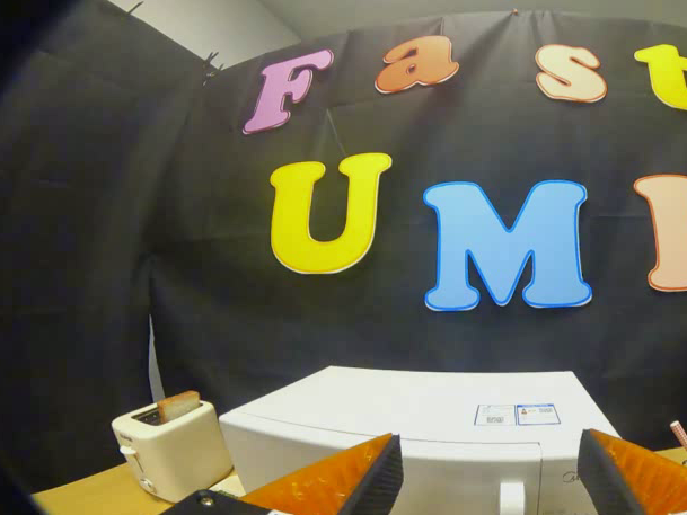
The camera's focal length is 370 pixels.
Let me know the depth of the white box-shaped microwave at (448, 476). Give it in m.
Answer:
0.242m
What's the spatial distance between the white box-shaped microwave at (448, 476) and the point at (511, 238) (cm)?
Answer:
57.0cm
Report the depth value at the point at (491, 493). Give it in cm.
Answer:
22.5cm
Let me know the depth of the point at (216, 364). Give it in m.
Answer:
0.938m
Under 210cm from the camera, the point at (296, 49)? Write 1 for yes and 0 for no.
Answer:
1
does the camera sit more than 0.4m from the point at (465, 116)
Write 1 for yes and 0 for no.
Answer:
1
